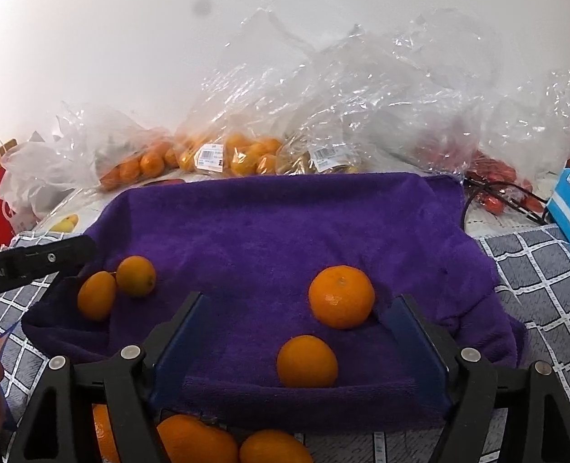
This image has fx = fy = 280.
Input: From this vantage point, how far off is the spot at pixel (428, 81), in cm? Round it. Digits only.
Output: 21
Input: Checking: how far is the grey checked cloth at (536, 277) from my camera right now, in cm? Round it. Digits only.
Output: 16
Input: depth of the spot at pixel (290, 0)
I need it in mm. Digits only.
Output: 299
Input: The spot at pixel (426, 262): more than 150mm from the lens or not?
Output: Yes.
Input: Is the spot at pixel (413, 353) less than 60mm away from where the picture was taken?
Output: No.
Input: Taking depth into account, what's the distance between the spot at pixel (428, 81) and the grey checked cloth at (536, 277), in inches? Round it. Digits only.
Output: 8
